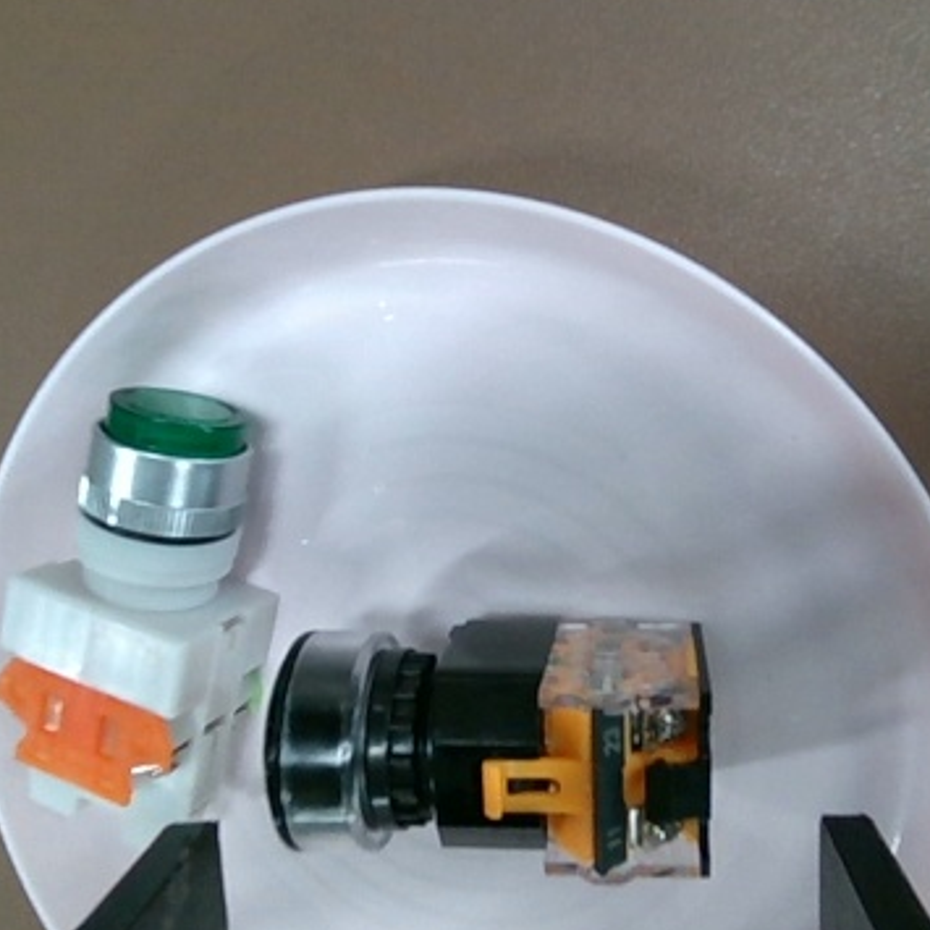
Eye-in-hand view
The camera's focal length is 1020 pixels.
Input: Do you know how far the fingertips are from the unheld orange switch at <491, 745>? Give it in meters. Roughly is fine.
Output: 0.02 meters
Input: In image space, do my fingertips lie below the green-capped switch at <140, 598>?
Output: yes
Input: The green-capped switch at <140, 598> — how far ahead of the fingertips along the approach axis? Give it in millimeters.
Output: 14 millimeters
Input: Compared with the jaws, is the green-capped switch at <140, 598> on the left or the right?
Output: left
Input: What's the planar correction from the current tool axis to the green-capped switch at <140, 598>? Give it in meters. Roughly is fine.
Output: left 0.07 meters, up 0.04 meters
